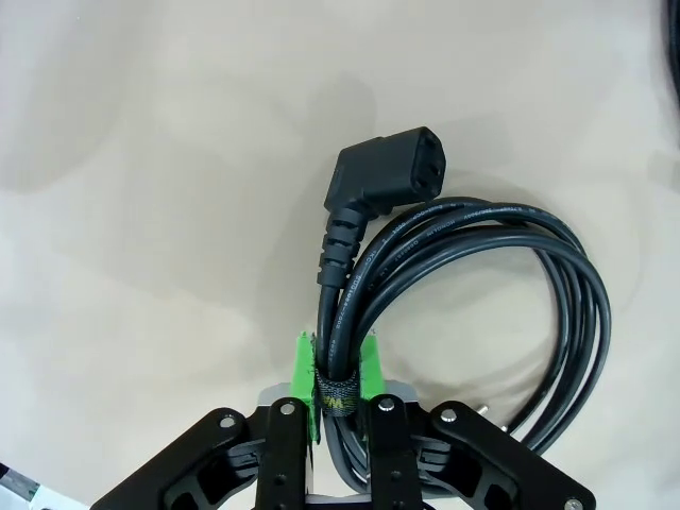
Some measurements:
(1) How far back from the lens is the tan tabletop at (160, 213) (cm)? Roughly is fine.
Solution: Around 15 cm.
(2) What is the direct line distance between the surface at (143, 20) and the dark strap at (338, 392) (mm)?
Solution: Around 167 mm.
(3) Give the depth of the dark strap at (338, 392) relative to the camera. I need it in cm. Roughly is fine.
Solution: I'd estimate 14 cm.
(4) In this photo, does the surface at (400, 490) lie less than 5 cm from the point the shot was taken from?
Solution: Nope
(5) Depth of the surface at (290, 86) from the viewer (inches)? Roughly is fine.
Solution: Roughly 5 in.
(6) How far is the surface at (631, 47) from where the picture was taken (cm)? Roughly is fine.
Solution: Roughly 12 cm from the viewpoint.
